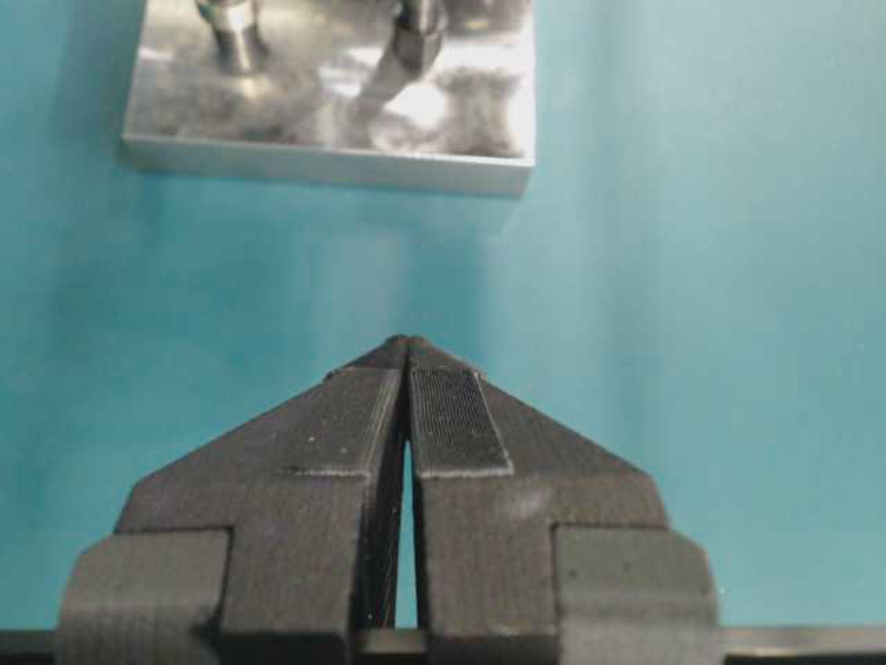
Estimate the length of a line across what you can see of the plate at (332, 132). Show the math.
Real span ≈ 14.9 cm
Opposite edges: (130, 97), (535, 97)
Apparent span = 535 − 130 = 405 px
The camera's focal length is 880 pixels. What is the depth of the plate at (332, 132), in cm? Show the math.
Depth = focal length × real span / apparent span = 880 × 14.9 / 405 = 32.4 cm
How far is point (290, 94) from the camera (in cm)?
32.4
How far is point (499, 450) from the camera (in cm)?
9.2
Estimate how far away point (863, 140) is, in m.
0.355
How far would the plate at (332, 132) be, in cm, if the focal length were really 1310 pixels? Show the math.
Depth = focal length × real span / apparent span = 1310 × 14.9 / 405 = 48.2 cm
